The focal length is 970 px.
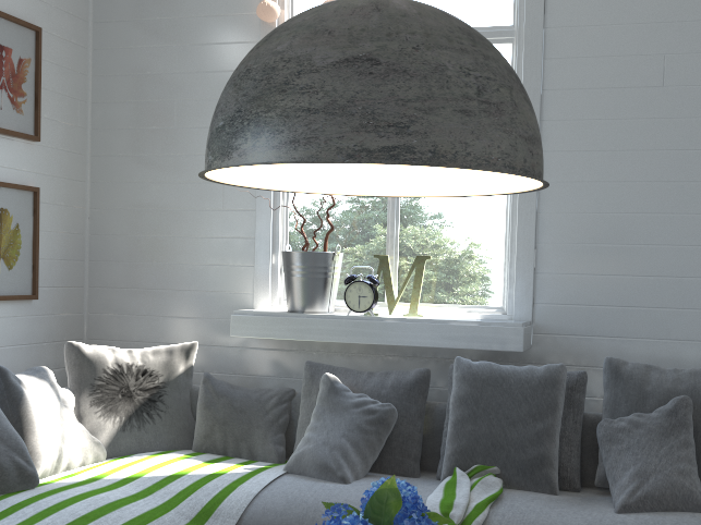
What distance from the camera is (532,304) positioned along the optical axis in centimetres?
472

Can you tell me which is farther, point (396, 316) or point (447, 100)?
point (396, 316)

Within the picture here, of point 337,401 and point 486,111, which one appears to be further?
point 337,401

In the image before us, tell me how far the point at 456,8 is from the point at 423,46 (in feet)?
11.9

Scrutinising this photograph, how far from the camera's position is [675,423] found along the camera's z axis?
3922 mm

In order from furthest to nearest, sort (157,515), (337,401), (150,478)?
(337,401)
(150,478)
(157,515)

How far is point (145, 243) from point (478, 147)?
416 centimetres

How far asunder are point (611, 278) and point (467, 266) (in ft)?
2.35

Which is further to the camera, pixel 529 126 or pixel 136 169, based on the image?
pixel 136 169

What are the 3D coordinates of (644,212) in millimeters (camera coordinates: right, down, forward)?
(1391, -233, 4577)

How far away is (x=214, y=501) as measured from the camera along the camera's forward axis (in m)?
3.85

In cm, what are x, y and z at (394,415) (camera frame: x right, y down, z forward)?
(20, 69, 432)

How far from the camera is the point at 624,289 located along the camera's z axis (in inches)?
181

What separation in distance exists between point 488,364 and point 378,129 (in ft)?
9.79

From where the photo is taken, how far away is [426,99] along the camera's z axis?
4.66 ft

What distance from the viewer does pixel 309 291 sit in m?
4.83

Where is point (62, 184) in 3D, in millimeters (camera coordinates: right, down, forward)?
(-1557, -419, 5279)

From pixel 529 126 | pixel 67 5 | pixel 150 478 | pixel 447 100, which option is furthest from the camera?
pixel 67 5

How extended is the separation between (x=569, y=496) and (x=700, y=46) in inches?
85.0

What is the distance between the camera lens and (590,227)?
4653mm

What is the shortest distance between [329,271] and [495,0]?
158cm

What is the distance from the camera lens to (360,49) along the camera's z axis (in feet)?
4.75

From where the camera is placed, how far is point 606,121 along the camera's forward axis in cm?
464
